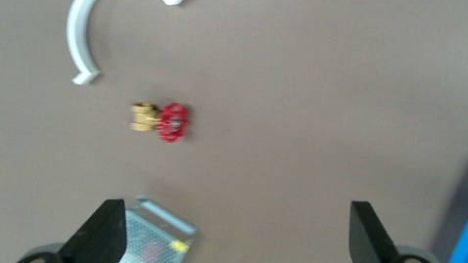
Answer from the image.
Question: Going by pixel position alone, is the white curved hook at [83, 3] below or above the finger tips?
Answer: In the shot, the white curved hook at [83, 3] is above the finger tips.

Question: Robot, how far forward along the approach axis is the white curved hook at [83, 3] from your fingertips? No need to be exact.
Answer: Something like 35 cm.

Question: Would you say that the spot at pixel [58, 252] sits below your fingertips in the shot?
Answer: Yes.

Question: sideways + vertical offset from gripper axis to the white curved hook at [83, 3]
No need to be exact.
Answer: You'd move 23 cm to the left and 13 cm up.

